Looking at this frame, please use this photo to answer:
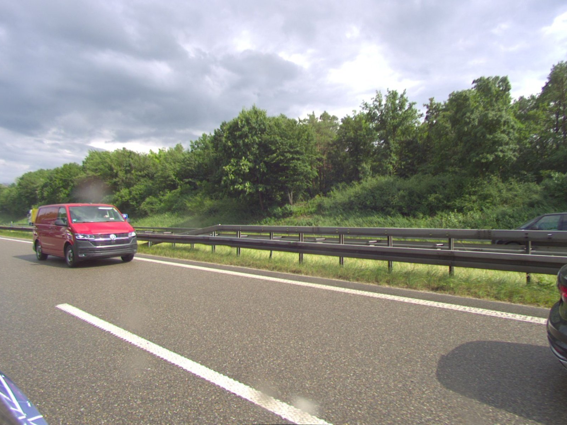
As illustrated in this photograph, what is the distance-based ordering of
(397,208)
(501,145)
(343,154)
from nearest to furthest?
(501,145)
(397,208)
(343,154)

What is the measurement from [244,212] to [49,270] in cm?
4032

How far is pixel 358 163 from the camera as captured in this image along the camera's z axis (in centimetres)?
4839

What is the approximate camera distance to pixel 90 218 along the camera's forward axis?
12610 mm

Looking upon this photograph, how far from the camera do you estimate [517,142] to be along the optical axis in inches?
1375

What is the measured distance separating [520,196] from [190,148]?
60.5 meters

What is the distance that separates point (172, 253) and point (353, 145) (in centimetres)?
3880

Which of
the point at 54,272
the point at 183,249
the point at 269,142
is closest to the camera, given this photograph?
the point at 54,272

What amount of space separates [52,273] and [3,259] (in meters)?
5.32

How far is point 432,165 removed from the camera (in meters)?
41.1

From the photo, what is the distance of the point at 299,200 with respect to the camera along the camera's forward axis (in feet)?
161

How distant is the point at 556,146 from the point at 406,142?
15953 mm

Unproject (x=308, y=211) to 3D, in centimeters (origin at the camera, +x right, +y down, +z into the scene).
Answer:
(303, -16, 4271)

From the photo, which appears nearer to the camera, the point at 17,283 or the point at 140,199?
the point at 17,283

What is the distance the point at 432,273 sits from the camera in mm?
7343

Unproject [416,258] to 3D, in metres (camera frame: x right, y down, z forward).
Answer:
(2.74, 0.91, 7.25)

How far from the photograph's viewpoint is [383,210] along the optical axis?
3591 centimetres

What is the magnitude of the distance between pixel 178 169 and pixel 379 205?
47148 mm

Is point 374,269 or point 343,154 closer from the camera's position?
point 374,269

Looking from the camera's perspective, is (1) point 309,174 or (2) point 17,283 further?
(1) point 309,174

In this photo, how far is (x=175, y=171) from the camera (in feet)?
229

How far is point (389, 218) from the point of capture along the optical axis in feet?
110

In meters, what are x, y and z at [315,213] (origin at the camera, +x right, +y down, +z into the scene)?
(3.77, 0.09, 42.12)
